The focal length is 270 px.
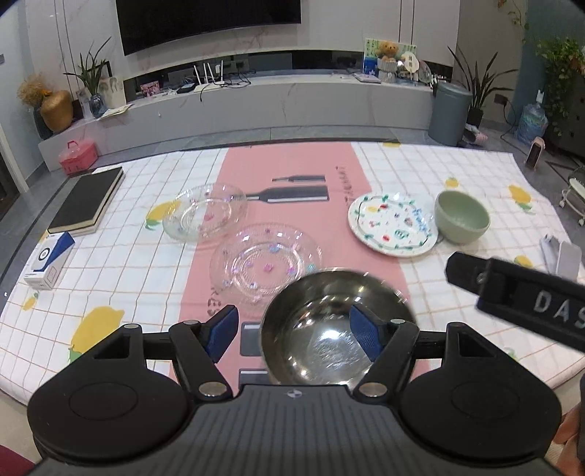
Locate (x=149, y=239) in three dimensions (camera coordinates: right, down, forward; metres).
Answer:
(-0.235, -0.011, 0.402)

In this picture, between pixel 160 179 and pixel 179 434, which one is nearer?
pixel 179 434

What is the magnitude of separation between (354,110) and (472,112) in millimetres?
906

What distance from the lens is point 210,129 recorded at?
5.194ft

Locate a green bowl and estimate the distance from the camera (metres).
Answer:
(461, 215), 0.391 metres

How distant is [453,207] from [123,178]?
69.2cm

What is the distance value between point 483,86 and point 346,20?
1063 mm

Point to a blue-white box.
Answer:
[49, 260]

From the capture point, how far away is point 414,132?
5.186ft

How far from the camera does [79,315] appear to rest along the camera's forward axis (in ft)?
0.98

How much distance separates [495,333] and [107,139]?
220.8 cm

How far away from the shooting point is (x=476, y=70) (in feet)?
4.38

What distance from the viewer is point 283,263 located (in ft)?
1.18

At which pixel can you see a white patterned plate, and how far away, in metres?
(392, 223), 0.403 metres

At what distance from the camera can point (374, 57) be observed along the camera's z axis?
1448mm

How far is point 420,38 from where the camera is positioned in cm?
133.5

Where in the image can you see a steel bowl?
(329,326)

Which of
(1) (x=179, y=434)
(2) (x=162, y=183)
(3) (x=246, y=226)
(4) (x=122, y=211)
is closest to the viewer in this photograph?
(1) (x=179, y=434)

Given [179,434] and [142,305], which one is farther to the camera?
[142,305]

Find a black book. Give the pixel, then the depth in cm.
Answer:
(86, 200), 45.8 cm

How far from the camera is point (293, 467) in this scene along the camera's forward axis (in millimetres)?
39

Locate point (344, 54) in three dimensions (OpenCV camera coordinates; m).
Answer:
(0.340, -1.295, 1.497)
